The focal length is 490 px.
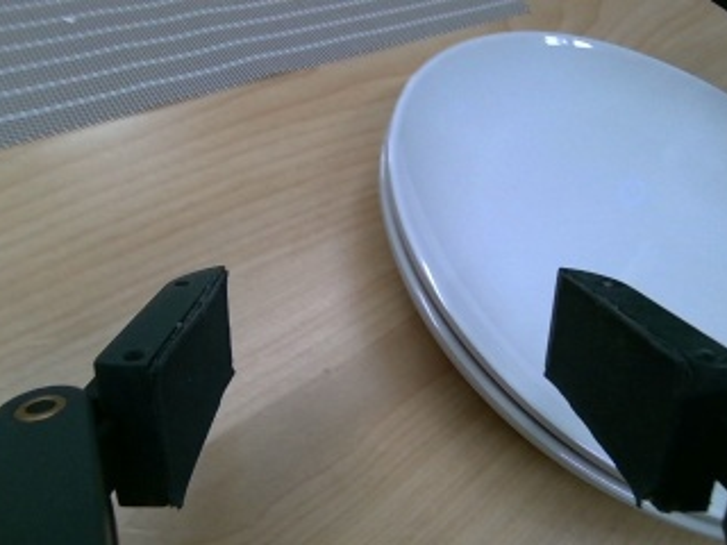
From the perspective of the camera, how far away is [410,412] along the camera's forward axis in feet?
0.48

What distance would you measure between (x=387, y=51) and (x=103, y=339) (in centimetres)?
18.7

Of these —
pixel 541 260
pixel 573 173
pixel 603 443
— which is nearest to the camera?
pixel 603 443

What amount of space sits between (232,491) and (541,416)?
8.2 centimetres

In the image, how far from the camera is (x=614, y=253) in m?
0.20

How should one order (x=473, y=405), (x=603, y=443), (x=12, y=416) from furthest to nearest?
(x=473, y=405)
(x=603, y=443)
(x=12, y=416)

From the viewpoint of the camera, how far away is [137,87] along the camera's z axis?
19.0cm

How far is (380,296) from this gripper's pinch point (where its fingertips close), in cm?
5.1

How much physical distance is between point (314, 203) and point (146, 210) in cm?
5.7

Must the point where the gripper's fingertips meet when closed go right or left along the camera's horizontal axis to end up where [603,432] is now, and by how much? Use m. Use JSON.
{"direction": "right", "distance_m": 0.035}

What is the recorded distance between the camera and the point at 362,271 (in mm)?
169

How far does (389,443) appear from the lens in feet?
0.46

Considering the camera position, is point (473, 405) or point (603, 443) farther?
point (473, 405)

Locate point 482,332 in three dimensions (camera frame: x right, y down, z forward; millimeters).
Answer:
(33, 17, 140)

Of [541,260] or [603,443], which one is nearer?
[603,443]

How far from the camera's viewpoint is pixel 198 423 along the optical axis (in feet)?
0.27

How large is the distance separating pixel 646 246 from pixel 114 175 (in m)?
0.21

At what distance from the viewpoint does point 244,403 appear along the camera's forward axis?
0.14 meters

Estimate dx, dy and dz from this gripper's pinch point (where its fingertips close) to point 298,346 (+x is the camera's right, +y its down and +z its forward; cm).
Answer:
(-2.6, 1.5, 3.5)

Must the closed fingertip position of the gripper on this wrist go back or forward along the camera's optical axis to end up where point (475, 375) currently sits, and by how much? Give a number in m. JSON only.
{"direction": "forward", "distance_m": 0.025}

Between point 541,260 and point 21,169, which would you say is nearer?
point 21,169

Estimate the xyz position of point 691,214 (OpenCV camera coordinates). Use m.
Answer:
(0.144, -0.025, 0.220)

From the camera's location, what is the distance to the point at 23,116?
0.17m

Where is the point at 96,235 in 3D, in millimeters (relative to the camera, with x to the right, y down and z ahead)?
(-84, -12, 152)

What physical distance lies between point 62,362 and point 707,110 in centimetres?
28.5

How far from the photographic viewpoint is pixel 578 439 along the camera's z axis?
0.12 meters

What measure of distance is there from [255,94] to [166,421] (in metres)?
0.17
